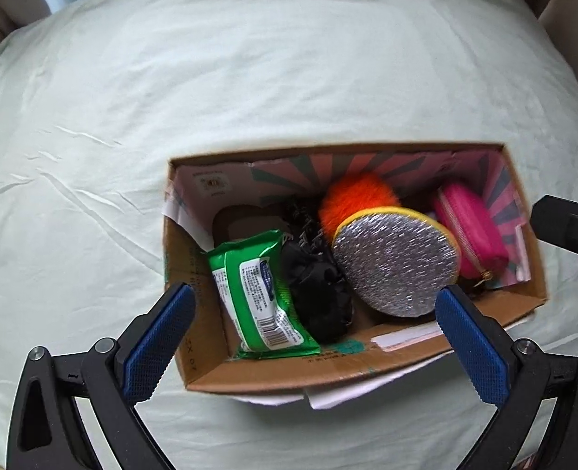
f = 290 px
Prompt: How far away from the viewer does the cardboard box at (205, 315) sit? Round it.
Response: 21 cm.

Prompt: dist the cardboard box at (205, 315) to point (99, 142)? Round it.
Response: 26 cm.

Prompt: Is point (386, 289) nearer to the camera than the pale green sheet at (270, 82), or the other way round?
Response: Point (386, 289).

Prompt: How far away from the viewer does the green wipes pack at (261, 296) sit? Round it.
Response: 20 cm.

Prompt: Point (107, 36) and the orange pom-pom at (356, 196): which of them is farther from the lens?
Response: Point (107, 36).

